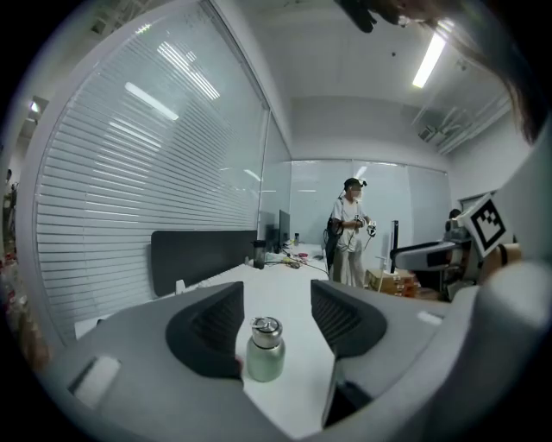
Question: Between the person at (x=350, y=229) and point (x=317, y=237), which is nearer the lens? Use a full sentence.
Answer: In the depth comparison of point (x=317, y=237) and the person at (x=350, y=229), the closer one is the person at (x=350, y=229).

Question: Point (x=333, y=192) or point (x=203, y=150): which one is farther away from the camera? Use a full sentence.
Answer: From the camera's viewpoint, the farther of point (x=333, y=192) and point (x=203, y=150) is point (x=333, y=192).

Question: distance point (x=387, y=151) and point (x=333, y=192)
(Unit: meters) Use a full sentence.
Answer: The estimated distance from point (x=333, y=192) to point (x=387, y=151) is 1.38 meters.

Question: camera to point (x=343, y=290) distance pls
(Unit: meters) Use a full sentence.
Answer: The camera's distance to point (x=343, y=290) comes out to 0.07 meters.

Question: Work out how far point (x=365, y=161) is from the camera's viewpoint. (Unit: meters) Use a full sentence.
Answer: Looking through the camera, point (x=365, y=161) is about 2.01 meters away.

Question: Along the viewing direction, how far away is point (x=317, y=246) in meters? Use a full sentence.
Answer: The photo places point (x=317, y=246) at a depth of 1.98 meters.

